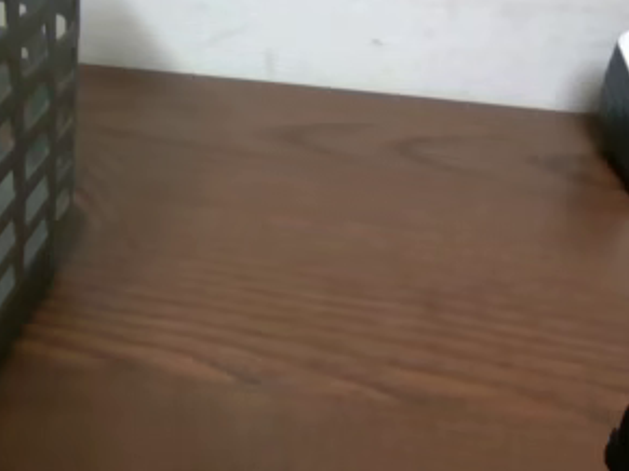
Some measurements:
(1) How far apart are point <522, 39> and point <208, 186> in real space, point to point in cm? Just the number.
Solution: 30.8
(2) Estimate depth: point <208, 186>. In cm, please. Just the number.
Solution: 45.3
(3) Which of the two, point <584, 217> or point <364, 316>, is further from the camera?
Solution: point <584, 217>
(4) Along the viewing direction, how far away is point <141, 331> in cm? Just the number.
Solution: 34.0
(5) depth of point <522, 39>
In cm, please. Just the number.
Solution: 59.0
(6) Tell me the distance between the camera and point <446, 100>. In cm, please. Just the number.
Solution: 60.8
(7) How far does point <383, 152> lie from the point of view of this shot in cm? Just the number.
Solution: 51.8
(8) how far away is point <584, 217> from point <364, 316>
In cm, please. Just the number.
Solution: 19.2
